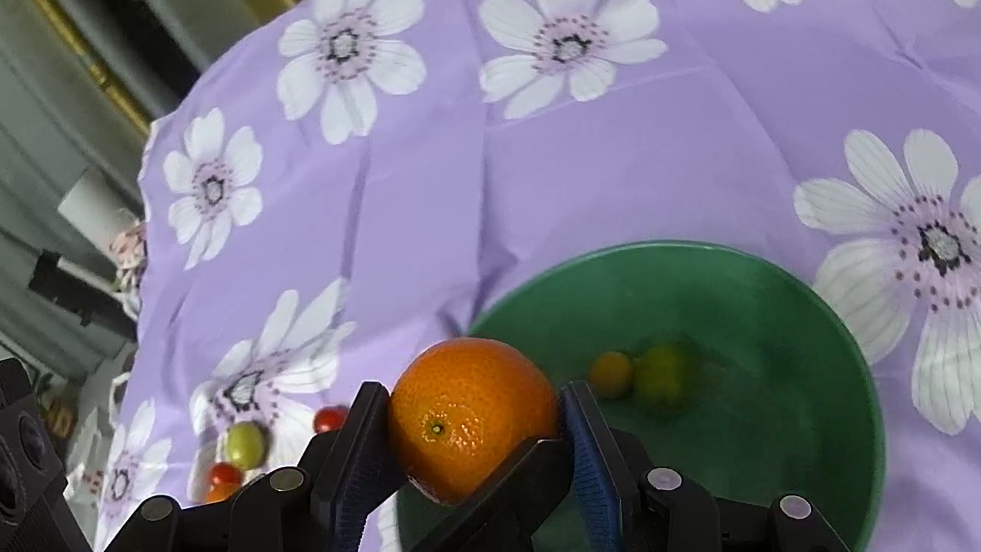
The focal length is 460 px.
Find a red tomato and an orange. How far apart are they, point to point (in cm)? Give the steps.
Red tomato: at (331, 414), depth ≈ 31.5 cm
Orange: at (468, 400), depth ≈ 10.0 cm
Gap in the image plane ≈ 12.9 cm
Depth gap = 31.5 - 10.0 = 21.5 cm
Straight-line distance = √(gap in the image plane² + depth gap²) = √(12.9² + 21.5²) = 25.1 cm
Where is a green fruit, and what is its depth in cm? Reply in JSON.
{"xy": [245, 437], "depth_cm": 33.4}
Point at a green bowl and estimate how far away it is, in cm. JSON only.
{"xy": [777, 414], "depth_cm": 18.7}
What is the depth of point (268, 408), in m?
0.357
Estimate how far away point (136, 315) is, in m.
0.729
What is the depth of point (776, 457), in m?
0.176
